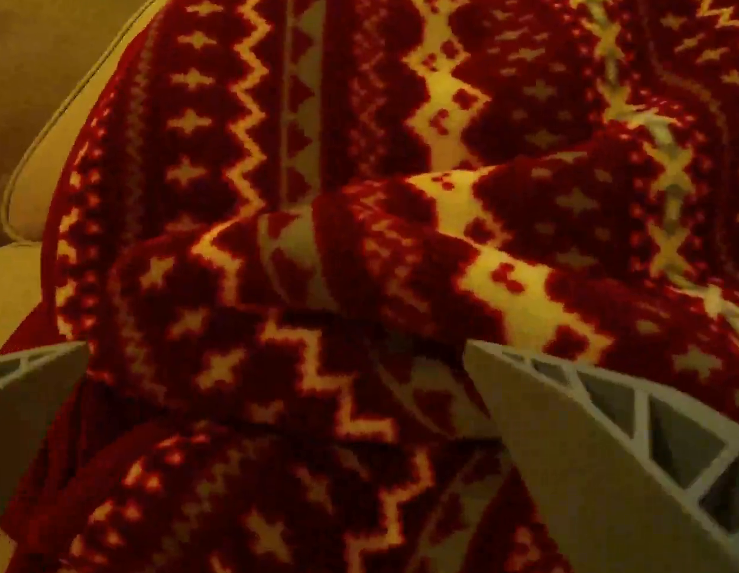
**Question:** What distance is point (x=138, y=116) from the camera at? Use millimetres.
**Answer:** Close to 171 millimetres.

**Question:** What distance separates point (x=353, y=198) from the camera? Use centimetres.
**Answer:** Depth: 15.5 centimetres.

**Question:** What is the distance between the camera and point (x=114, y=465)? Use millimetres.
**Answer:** It's 151 millimetres away.

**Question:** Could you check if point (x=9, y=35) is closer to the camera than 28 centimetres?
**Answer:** no

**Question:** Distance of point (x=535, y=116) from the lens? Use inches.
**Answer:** 7.8 inches, roughly.

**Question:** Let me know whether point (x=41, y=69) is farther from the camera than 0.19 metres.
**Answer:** yes

